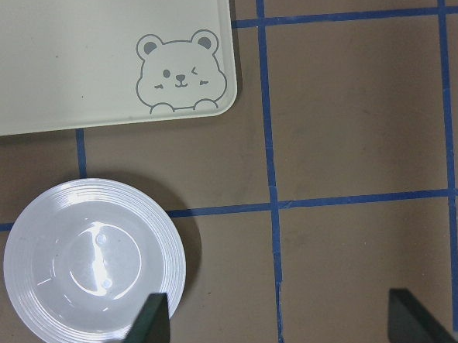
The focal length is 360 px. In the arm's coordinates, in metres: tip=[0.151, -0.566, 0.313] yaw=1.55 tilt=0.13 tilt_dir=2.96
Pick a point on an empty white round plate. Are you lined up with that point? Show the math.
Empty white round plate: pixel (93, 266)
Spot straight below the gripper: (255, 217)
Offset right in the image: about -0.213 m
Offset up in the image: about -0.060 m
Image right, in the arm's axes = (cos(yaw), sin(yaw)) = (cos(1.55), sin(1.55)) = (0.021, 1.000)
Image up, in the arm's axes = (-sin(yaw), cos(yaw)) = (-1.000, 0.021)
Move = offset right * image right + offset up * image up = -0.213 * (0.021, 1.000) + (-0.060) * (-1.000, 0.021) = (0.056, -0.214) m
Goal = tip + move = (0.151, -0.566) + (0.056, -0.214) = (0.207, -0.780) m
Length of the move = sqrt(0.056^2 + (-0.214)^2) = 0.221 m
Lined up (within 0.02 m)? 0.221 >= 0.02, so no
